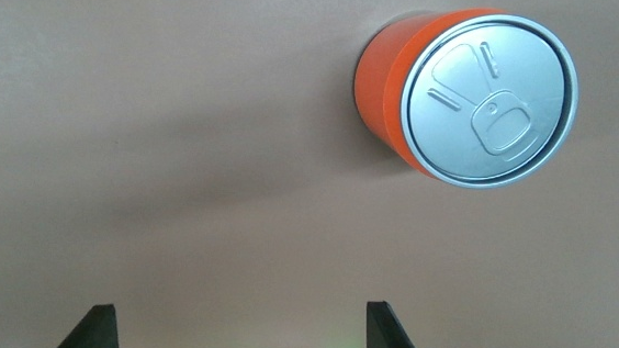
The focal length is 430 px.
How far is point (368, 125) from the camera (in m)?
0.579
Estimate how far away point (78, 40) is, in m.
0.584
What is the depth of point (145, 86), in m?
0.600
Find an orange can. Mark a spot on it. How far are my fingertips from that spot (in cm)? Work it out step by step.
Where the fingertips would meet: pixel (242, 308), depth ≈ 16.4 cm
Orange can: pixel (469, 91), depth ≈ 39.1 cm
Ahead = object depth − fingertip depth = 39.1 − 16.4 = 22.7 cm
Right of the fingertips ≈ 19.5 cm
Down from the fingertips ≈ -11.8 cm
Distance = √(ahead² + right² + down²) = √(22.7² + 19.5² + (-11.8)²) = 32.2 cm
